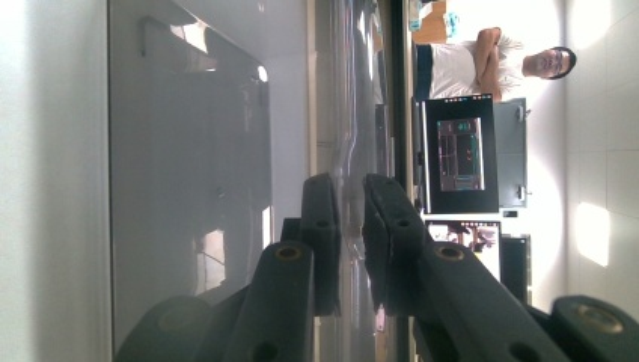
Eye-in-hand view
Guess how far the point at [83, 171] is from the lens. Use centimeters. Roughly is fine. Somewhere near 14 cm.
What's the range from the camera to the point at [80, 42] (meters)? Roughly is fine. 0.14 m or so.
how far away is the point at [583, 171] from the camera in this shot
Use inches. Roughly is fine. The point at [583, 171] sits about 127 in away.
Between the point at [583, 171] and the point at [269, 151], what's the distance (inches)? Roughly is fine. Around 157 in, point to point.
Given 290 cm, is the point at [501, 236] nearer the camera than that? yes
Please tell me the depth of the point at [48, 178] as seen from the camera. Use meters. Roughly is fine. The point at [48, 178] sits about 0.13 m away.
